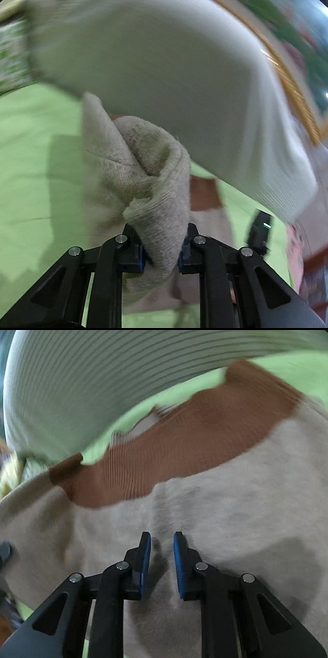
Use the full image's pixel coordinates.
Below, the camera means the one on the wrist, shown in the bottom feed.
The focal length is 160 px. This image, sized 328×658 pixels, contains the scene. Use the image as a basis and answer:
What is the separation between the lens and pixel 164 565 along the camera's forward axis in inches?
4.10

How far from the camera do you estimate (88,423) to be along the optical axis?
0.27 metres

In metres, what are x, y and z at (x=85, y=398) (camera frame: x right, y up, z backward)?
(-0.134, 0.166, -0.208)

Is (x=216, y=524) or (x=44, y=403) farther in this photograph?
(x=44, y=403)

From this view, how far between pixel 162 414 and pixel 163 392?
0.117 feet

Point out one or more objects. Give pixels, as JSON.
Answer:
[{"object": "brown ribbed band", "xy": [176, 456]}, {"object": "small grey knit sweater", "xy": [239, 506]}, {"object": "green sheet", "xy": [315, 368]}]

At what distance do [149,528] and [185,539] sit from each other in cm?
3.4

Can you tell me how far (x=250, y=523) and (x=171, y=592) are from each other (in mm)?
70

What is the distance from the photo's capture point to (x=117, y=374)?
169mm

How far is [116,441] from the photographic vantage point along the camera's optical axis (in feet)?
0.74

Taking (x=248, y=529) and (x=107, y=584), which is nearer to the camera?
(x=107, y=584)

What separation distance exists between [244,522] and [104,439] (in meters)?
0.27

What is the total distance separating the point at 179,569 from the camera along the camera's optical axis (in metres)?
0.08

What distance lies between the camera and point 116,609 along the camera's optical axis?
0.05 meters

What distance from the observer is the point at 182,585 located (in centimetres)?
6.8

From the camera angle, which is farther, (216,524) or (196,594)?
(216,524)

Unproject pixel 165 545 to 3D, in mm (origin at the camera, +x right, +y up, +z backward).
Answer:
(1, -39, -114)

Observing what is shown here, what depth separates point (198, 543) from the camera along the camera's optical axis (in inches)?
4.11
